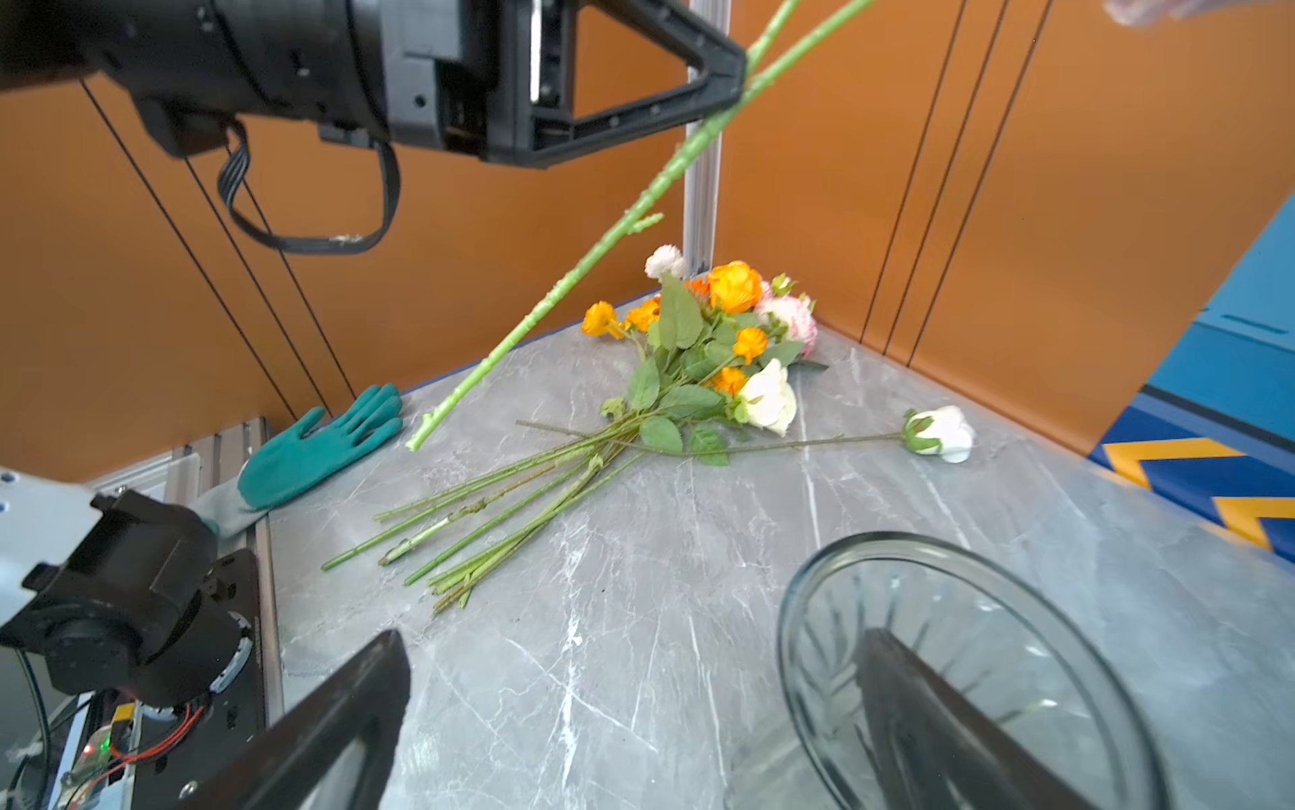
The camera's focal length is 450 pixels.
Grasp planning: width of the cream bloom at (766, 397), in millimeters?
63 mm
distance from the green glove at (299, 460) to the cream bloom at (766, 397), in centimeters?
52.2 cm
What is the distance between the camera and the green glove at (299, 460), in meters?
0.508 m
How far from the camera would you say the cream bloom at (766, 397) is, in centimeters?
48.8 cm
